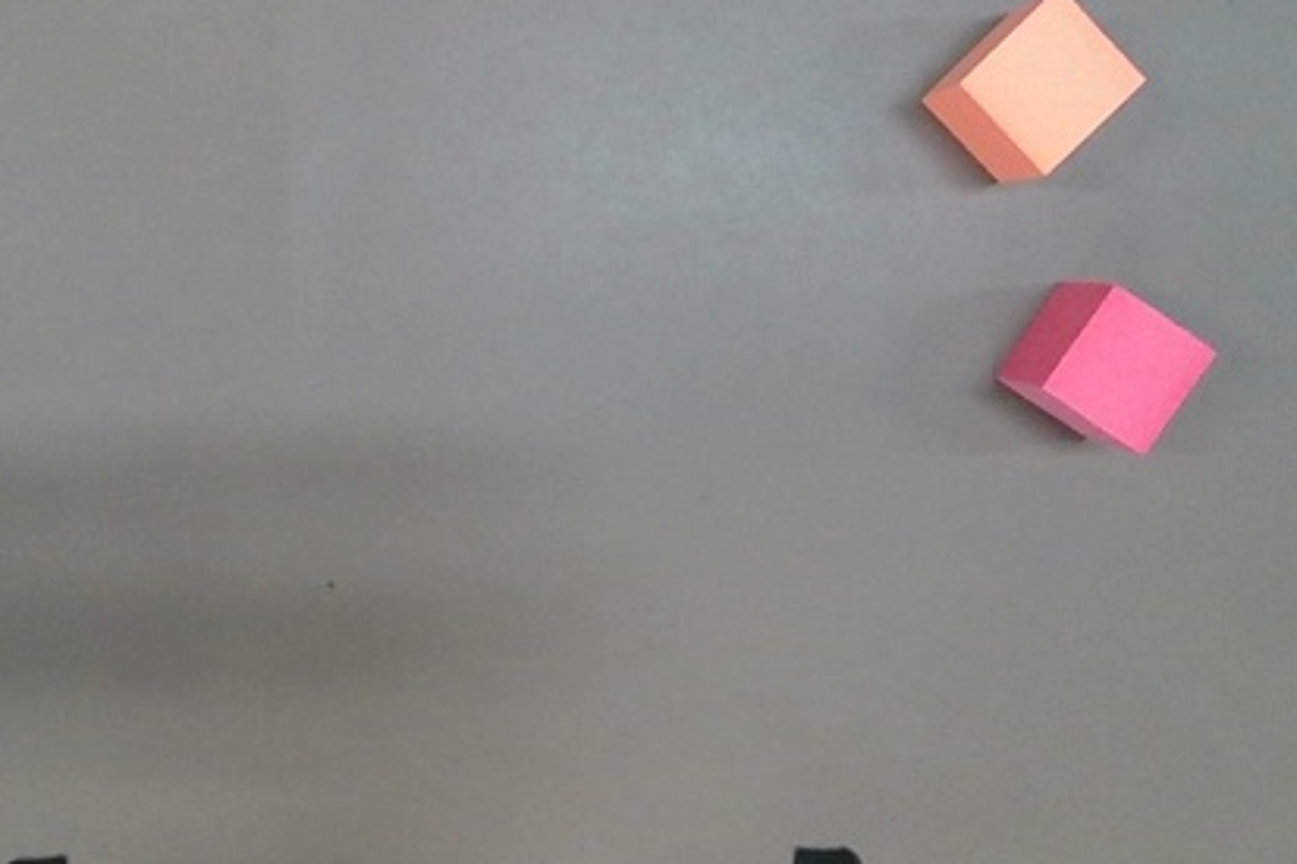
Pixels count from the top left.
Is the breadth of the pink block seen at (1097,362) smaller than 4 inches? (yes/no)
Yes.
Measure how far the pink block seen at (1097,362) and the orange block seen at (1044,83) are from each other. I need it in inches. Leave out the unit.
5.2
What's the depth of the orange block seen at (1044,83) in this frame in inches? Leave out the unit.
21.7
